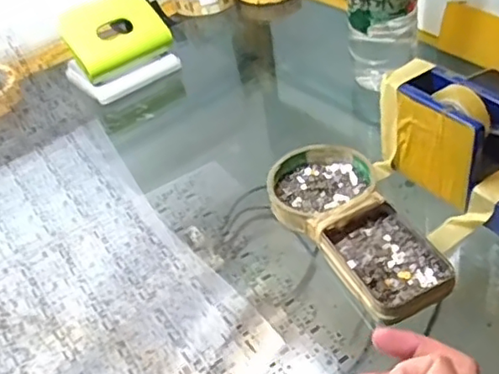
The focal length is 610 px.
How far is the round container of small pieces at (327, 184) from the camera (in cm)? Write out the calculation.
Edge pixels: (274, 215), (363, 155)
Physical span ≈ 8.4 cm
Span in pixels = √((363 − 274)² + (215 − 155)²) = 107 px
Depth = focal length × physical span / span in pixels = 610 × 8.4 / 107 = 47.9 cm
